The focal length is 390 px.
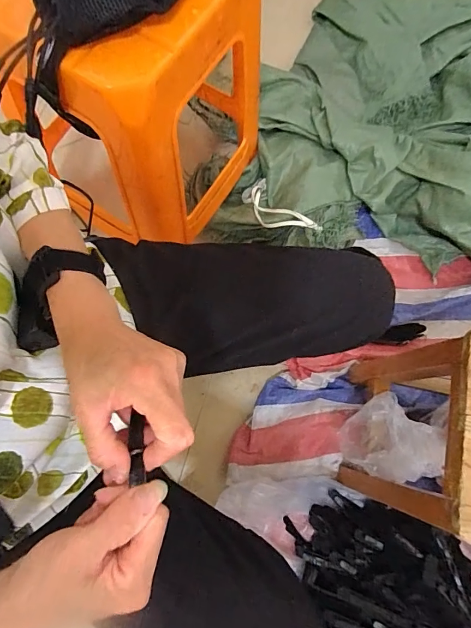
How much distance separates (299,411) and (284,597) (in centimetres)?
44.7

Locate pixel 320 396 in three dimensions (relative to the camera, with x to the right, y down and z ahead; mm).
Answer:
(158, 159, 786)

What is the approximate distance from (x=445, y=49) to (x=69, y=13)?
93.1 cm

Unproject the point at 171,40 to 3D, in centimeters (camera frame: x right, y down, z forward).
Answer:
(-7.4, -30.5, 42.6)

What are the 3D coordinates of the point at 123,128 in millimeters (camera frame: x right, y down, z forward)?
(-138, -223, 456)

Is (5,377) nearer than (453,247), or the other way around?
(5,377)

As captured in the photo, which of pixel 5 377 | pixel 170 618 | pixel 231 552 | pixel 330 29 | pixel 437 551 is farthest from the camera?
pixel 330 29

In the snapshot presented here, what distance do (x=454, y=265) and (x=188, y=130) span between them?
2.233ft

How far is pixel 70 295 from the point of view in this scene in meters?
0.286

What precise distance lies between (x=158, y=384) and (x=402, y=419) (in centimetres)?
55.3

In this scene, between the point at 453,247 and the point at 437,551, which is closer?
the point at 437,551

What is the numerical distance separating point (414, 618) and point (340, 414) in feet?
1.079

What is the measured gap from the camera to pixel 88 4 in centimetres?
38.4

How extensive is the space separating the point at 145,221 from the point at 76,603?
52.8 centimetres

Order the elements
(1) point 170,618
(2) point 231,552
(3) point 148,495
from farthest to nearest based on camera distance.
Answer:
(2) point 231,552
(1) point 170,618
(3) point 148,495

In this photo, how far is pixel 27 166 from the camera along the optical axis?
31.9 centimetres

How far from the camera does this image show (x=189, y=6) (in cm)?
43.5

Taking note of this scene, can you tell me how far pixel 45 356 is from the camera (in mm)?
327

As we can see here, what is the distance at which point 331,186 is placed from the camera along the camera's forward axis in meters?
0.808

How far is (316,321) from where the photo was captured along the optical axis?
412 millimetres

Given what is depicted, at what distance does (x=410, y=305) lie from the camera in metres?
0.873

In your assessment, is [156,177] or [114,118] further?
[156,177]

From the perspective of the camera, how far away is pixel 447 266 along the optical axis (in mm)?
913
